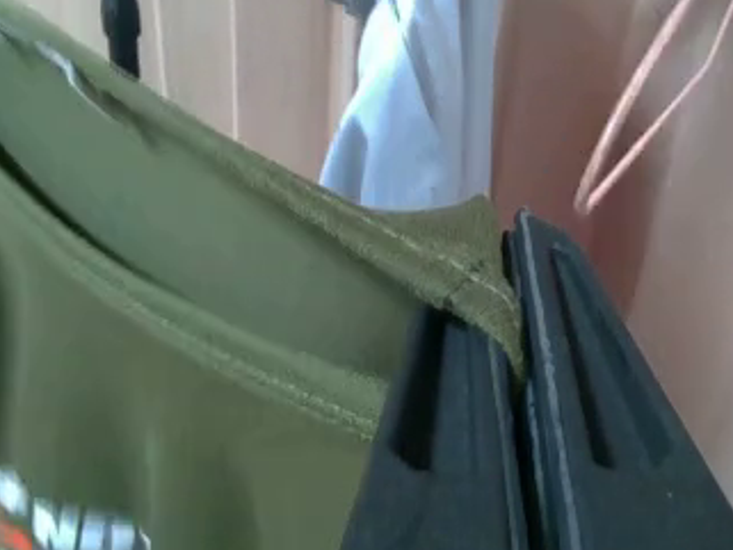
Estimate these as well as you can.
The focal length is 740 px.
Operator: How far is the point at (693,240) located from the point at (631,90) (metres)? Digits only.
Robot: 0.141
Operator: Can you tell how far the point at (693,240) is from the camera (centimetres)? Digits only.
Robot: 60.8
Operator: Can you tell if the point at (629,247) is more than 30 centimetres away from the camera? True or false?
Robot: true
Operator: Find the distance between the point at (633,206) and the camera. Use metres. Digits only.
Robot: 0.624
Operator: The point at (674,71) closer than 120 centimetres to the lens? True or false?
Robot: true
